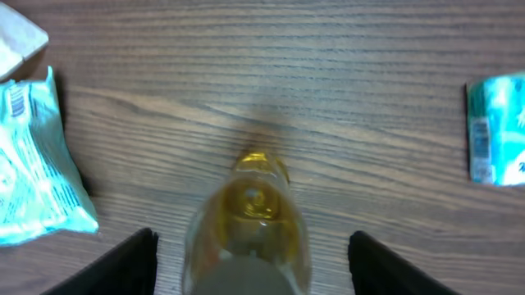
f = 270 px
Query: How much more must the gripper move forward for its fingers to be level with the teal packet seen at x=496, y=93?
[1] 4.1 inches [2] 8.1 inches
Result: [1] 4.1 inches
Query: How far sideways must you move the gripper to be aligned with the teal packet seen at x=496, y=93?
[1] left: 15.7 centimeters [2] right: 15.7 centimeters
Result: [2] right: 15.7 centimeters
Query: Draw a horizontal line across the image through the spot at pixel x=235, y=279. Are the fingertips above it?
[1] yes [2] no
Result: [1] yes
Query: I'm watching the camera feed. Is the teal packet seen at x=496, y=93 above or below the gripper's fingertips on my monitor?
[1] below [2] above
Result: [2] above
